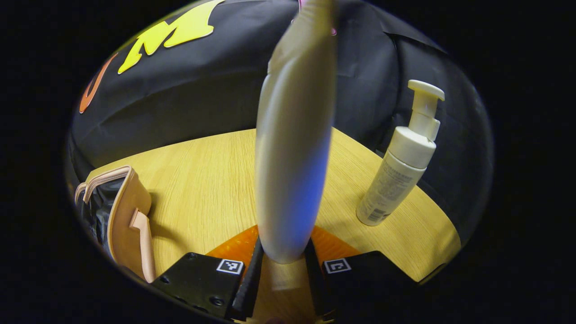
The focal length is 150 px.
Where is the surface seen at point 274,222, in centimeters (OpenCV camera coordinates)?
(-0.7, 3.7, 7.3)

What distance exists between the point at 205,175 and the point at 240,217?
0.372 ft

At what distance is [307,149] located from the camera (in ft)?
0.182

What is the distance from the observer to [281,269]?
10.2 cm

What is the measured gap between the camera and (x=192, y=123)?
0.974ft

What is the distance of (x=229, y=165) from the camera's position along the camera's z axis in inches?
9.55

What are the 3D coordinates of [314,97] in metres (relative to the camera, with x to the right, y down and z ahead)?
(0.010, -0.028, 0.048)

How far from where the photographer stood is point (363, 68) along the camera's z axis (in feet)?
1.078

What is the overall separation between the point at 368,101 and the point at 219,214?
57.0 cm

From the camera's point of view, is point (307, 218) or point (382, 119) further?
point (382, 119)

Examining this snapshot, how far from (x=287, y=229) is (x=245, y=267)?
0.139 ft

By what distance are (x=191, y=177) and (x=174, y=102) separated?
0.231 meters

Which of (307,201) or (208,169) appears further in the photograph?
(208,169)

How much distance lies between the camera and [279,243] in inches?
3.23

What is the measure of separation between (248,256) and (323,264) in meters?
0.052

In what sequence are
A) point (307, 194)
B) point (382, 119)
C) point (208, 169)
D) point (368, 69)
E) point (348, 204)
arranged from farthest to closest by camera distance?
point (382, 119) → point (368, 69) → point (208, 169) → point (348, 204) → point (307, 194)

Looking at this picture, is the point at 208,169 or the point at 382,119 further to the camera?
the point at 382,119

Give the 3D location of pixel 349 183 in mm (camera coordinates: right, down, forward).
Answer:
(99, 36, 210)

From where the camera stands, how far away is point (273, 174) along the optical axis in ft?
0.202

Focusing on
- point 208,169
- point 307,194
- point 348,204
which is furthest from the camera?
point 208,169

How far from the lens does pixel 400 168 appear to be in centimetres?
9.1

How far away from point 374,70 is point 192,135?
0.643 metres

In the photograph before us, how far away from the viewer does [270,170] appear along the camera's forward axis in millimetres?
62
